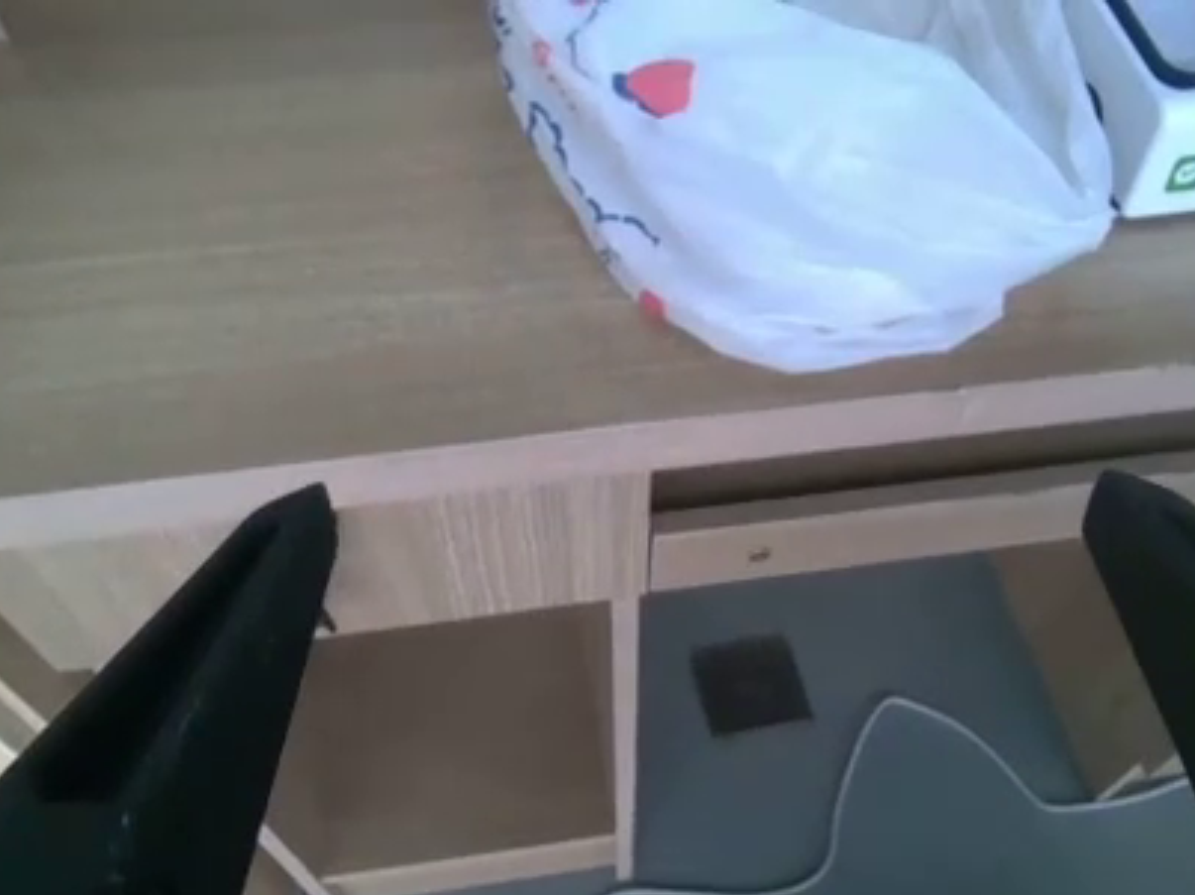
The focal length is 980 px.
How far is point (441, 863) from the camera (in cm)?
83.6
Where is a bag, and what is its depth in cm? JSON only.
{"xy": [830, 159], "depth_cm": 31.5}
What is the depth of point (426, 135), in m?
0.47
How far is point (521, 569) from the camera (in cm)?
45.6
